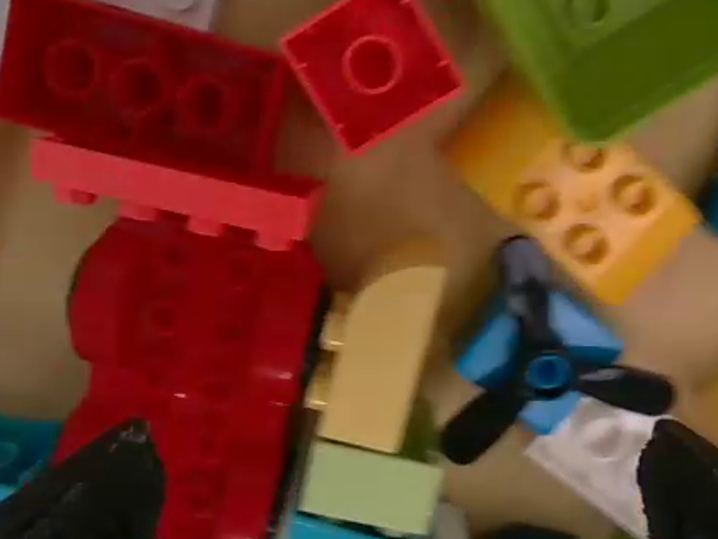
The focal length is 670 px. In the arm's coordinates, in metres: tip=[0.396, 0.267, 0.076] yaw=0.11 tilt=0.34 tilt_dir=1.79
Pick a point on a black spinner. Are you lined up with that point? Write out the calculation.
Black spinner: pixel (539, 370)
Going straight down, the gripper lands at: (406, 326)
Error right in the image ~ 0.034 m
Error up in the image ~ -0.014 m
Image right, in the arm's axes = (cos(yaw), sin(yaw)) = (cos(0.11), sin(0.11)) = (0.994, 0.110)
Image up, in the arm's axes = (-sin(yaw), cos(yaw)) = (-0.110, 0.994)
Move = error right * image right + error up * image up = 0.034 * (0.994, 0.110) + (-0.014) * (-0.110, 0.994) = (0.035, -0.010) m
Target = tip + move = (0.396, 0.267) + (0.035, -0.010) = (0.431, 0.257) m
Distance to move = sqrt(0.035**2 + (-0.010)**2) = 0.036 m
Lined up (within 0.02 m)? 0.036 >= 0.02, so no
